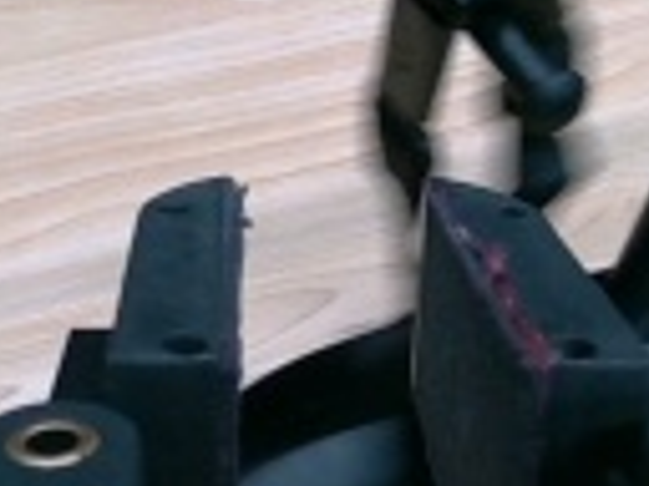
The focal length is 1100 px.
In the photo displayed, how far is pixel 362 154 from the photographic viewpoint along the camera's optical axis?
0.367 meters

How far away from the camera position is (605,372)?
2.99 inches

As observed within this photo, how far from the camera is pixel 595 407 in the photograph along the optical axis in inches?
3.02

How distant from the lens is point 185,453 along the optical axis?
0.077m

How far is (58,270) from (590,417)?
10.64 inches

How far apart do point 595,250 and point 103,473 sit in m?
0.301

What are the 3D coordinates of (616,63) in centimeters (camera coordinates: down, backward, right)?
(-6.5, -40.4, 10.4)

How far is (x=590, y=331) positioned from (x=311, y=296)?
0.253 meters

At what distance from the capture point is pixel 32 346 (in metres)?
0.311

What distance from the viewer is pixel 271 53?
0.393m

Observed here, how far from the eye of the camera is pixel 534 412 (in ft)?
0.252

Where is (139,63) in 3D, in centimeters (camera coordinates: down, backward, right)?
(-6.4, -38.6, -6.6)

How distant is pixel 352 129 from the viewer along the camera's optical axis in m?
0.374

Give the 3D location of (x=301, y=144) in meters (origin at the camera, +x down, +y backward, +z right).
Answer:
(-0.033, -0.368, -0.008)

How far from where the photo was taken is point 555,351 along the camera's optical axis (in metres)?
0.077
